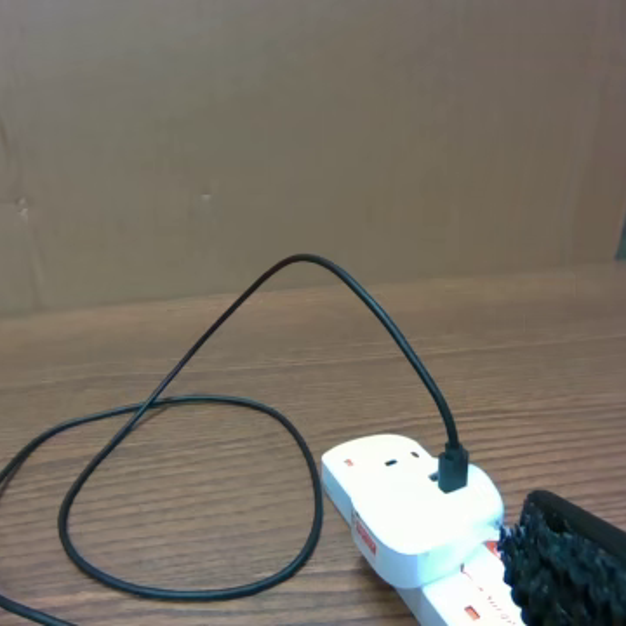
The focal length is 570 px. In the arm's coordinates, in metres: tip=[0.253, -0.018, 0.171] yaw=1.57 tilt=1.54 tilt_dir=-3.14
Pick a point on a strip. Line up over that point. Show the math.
Strip: pixel (416, 512)
Going straight down, the gripper lands: below the image
Offset right in the image ≈ 0.071 m
Offset up in the image ≈ 0.126 m
Image right, in the arm's axes = (cos(yaw), sin(yaw)) = (cos(1.57), sin(1.57)) = (0.001, 1.000)
Image up, in the arm's axes = (-sin(yaw), cos(yaw)) = (-1.000, 0.001)
Move = offset right × image right + offset up × image up = 0.071 × (0.001, 1.000) + 0.126 × (-1.000, 0.001) = (-0.126, 0.071) m
Goal = tip + move = (0.253, -0.018) + (-0.126, 0.071) = (0.127, 0.053) m
Distance to move = √((-0.126)² + 0.071²) = 0.145 m
Lined up before the move (within 0.02 m)? 0.145 ≥ 0.02, so no
